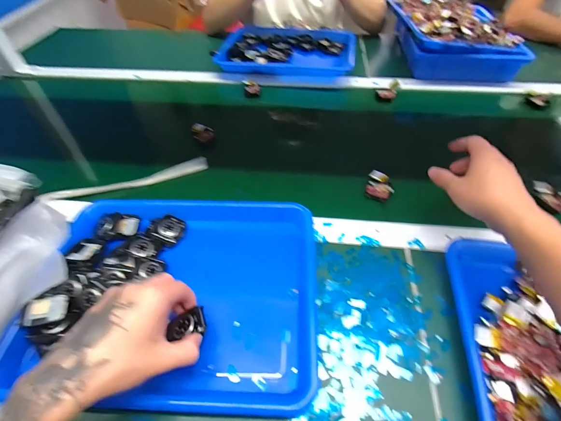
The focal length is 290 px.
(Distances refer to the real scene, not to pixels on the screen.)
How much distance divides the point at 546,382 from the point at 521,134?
1164 millimetres

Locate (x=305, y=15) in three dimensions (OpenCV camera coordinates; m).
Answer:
(0.076, -0.599, 0.903)

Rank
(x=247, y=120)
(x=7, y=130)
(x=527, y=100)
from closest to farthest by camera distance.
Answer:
(x=527, y=100) < (x=7, y=130) < (x=247, y=120)

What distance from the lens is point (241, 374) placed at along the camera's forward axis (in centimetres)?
31.0

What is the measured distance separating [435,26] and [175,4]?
1.456m

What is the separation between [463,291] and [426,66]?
21.86 inches

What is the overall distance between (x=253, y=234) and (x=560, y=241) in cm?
32.5

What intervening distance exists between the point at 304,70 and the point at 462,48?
33.9 cm

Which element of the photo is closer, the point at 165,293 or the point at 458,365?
the point at 165,293

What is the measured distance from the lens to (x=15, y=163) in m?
0.791

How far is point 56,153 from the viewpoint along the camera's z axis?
879 millimetres

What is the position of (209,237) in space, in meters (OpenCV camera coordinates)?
(-0.102, 0.038, 0.421)

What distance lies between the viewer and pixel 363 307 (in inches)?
13.94

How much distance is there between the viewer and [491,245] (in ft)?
1.258

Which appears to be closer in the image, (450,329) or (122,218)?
(450,329)

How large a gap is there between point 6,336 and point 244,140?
3.164 ft

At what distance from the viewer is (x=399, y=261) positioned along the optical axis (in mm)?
392

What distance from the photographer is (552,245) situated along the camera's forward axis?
0.259 metres

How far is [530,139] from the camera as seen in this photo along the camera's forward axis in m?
1.100

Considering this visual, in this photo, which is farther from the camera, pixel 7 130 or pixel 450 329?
pixel 7 130

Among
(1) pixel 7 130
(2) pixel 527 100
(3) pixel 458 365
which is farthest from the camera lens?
(1) pixel 7 130

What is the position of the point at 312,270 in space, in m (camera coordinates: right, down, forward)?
(0.039, 0.073, 0.359)

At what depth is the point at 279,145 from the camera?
3.766ft
